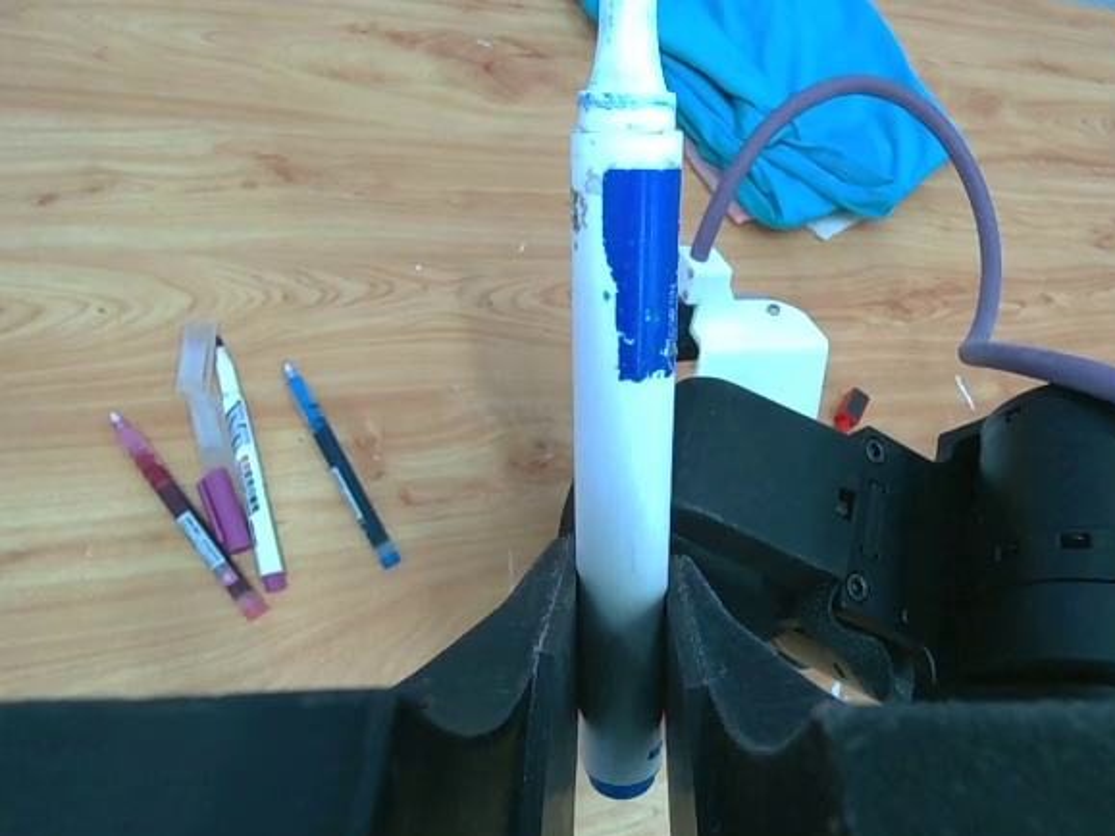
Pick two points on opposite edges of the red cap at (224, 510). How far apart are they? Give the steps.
Actual size: about 4.1 cm
Edge pixels: (210, 473), (240, 552)
Size in the image = sqrt((240 - 210)^2 + (552 - 473)^2) = 85 px
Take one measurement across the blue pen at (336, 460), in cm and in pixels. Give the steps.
Actual size: about 11.9 cm
Edge pixels: (285, 365), (393, 565)
Size in the image = sqrt((393 - 285)^2 + (565 - 365)^2) = 227 px
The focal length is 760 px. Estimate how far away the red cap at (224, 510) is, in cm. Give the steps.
Distance = focal length * actual size / size in the image = 760 * 4.1 / 85 = 36.7 cm
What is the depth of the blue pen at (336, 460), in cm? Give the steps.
Distance = focal length * actual size / size in the image = 760 * 11.9 / 227 = 39.8 cm
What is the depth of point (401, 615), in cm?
37.1
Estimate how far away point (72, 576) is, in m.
0.335
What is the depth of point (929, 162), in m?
0.549
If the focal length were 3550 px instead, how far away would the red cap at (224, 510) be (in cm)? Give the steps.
Distance = focal length * actual size / size in the image = 3550 * 4.1 / 85 = 171.2 cm
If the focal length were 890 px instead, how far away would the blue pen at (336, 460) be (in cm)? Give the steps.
Distance = focal length * actual size / size in the image = 890 * 11.9 / 227 = 46.7 cm
